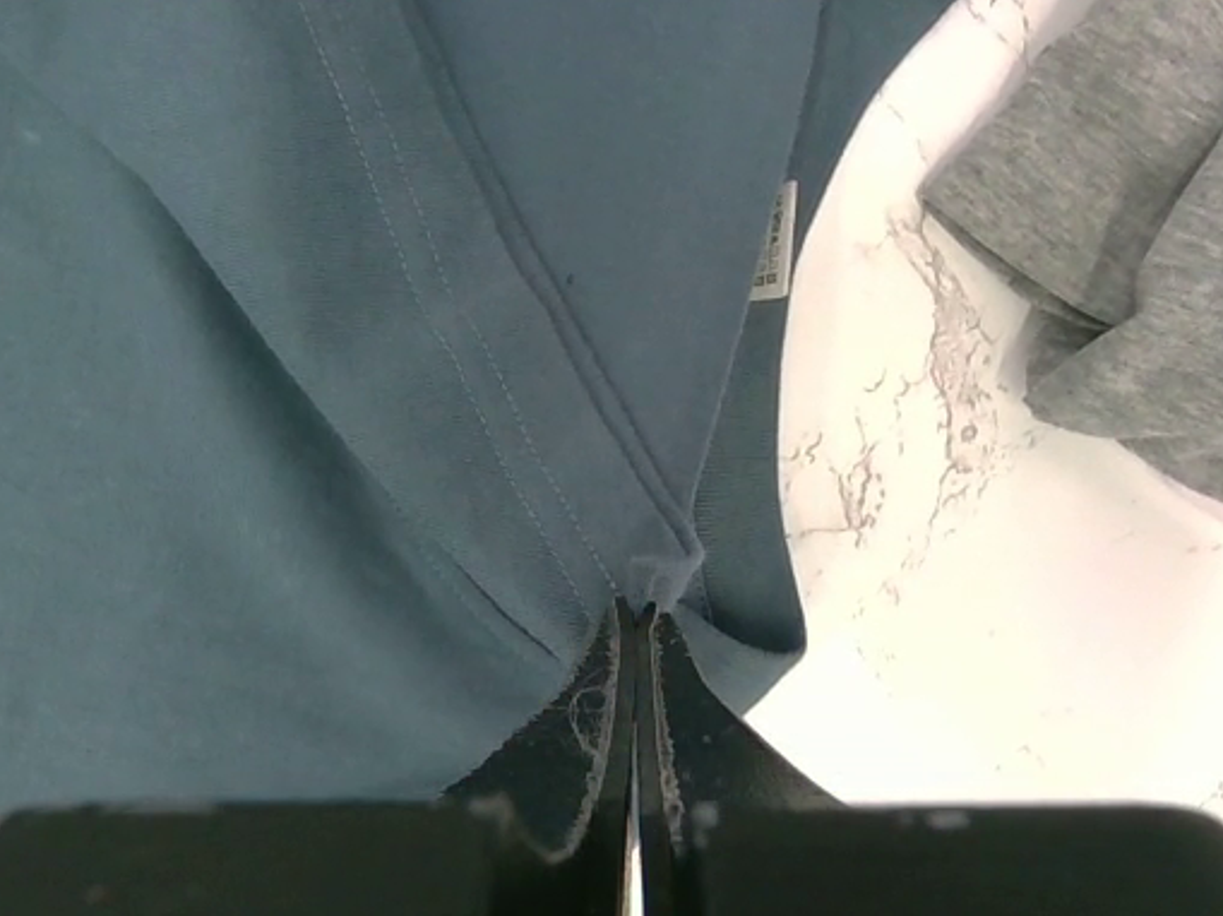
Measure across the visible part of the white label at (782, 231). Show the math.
Actual size ~ 2.8 cm
Endpoints: (767, 302), (794, 180)
Size in the image = sqrt((794 - 767)**2 + (302 - 180)**2) = 125 px
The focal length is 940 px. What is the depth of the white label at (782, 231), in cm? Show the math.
Depth = focal length * actual size / size in the image = 940 * 2.8 / 125 = 21.1 cm
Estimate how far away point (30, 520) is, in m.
0.193
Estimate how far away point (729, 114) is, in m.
0.205
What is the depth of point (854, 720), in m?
0.234
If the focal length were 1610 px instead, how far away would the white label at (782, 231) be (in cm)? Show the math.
Depth = focal length * actual size / size in the image = 1610 * 2.8 / 125 = 36.1 cm
